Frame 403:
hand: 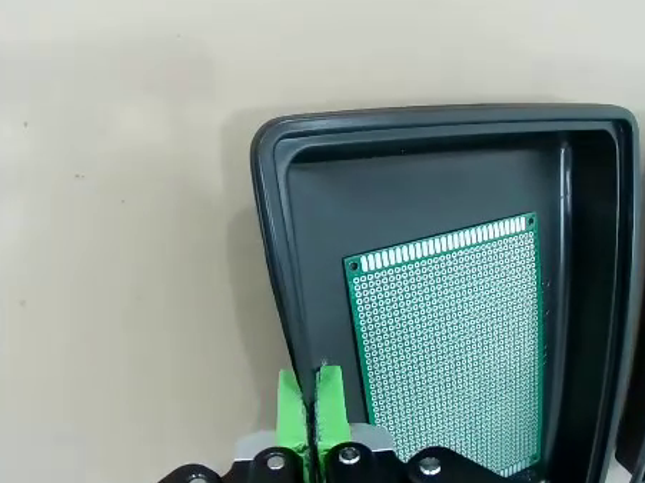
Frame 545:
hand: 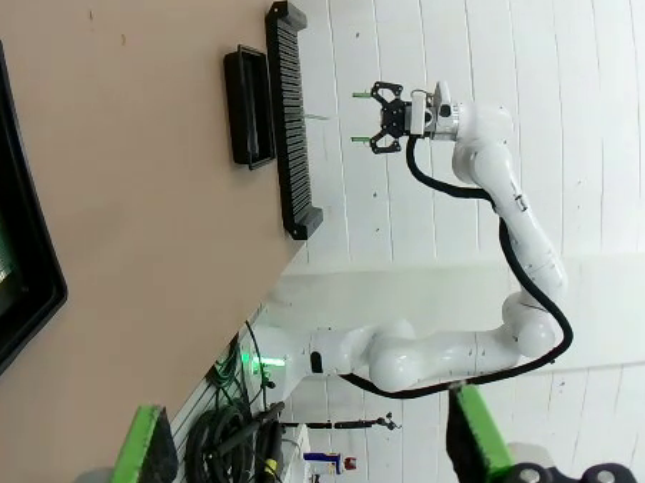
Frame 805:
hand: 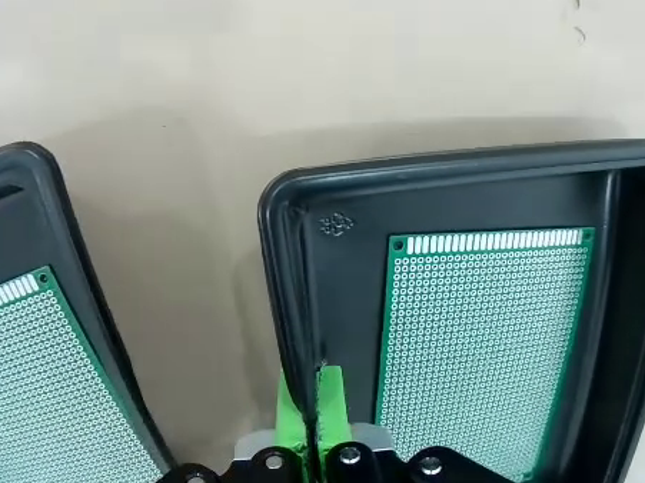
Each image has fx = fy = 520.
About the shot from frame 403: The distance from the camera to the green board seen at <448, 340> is 18.5 cm.
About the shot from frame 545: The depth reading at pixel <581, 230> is 204.2 cm.
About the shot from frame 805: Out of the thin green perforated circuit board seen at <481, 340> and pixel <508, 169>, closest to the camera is pixel <508, 169>.
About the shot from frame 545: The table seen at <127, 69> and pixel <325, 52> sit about 180.1 cm from each other.
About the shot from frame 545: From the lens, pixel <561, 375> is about 216.9 cm away.
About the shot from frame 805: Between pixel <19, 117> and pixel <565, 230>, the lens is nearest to pixel <19, 117>.
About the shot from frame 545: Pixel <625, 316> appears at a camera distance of 201.4 cm.
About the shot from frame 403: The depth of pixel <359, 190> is 16.5 cm.
